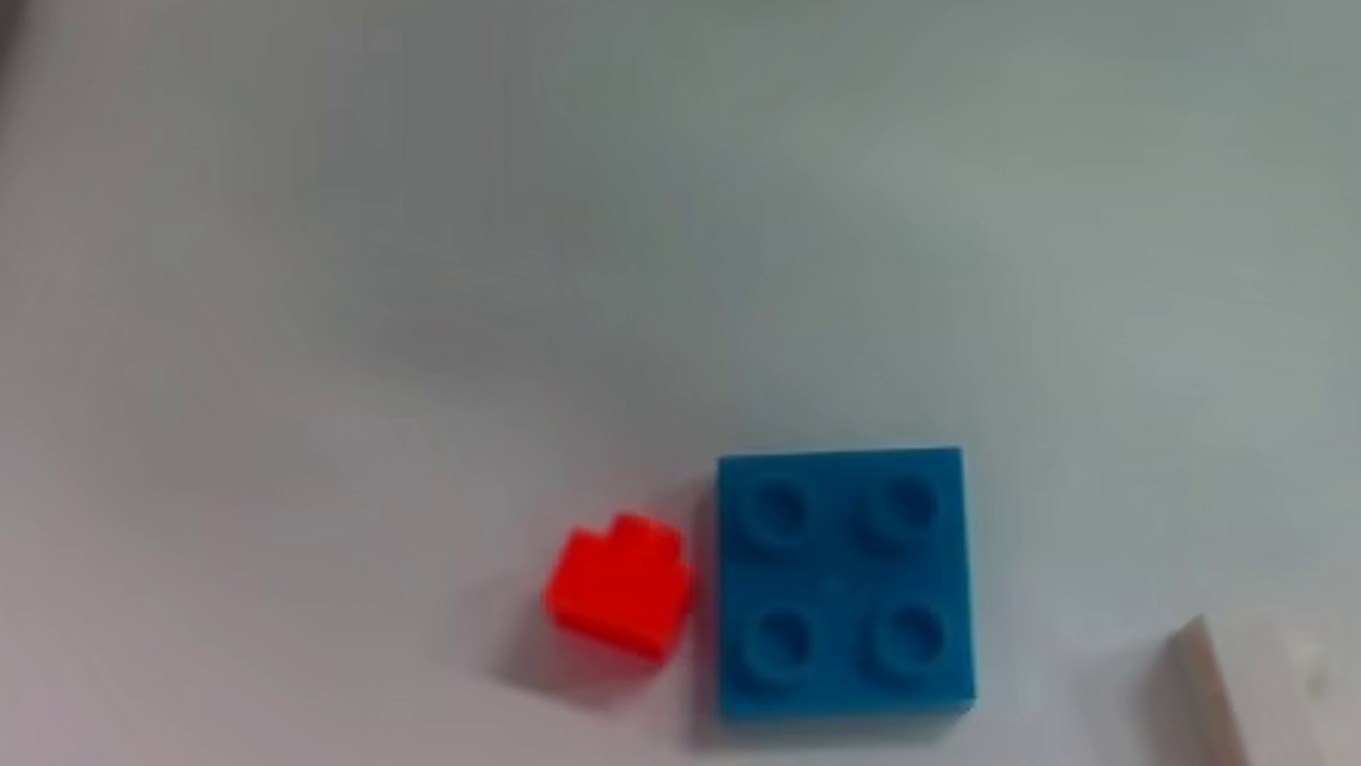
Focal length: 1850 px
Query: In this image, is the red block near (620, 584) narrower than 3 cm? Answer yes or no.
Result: yes
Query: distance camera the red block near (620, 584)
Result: ~22.0 cm
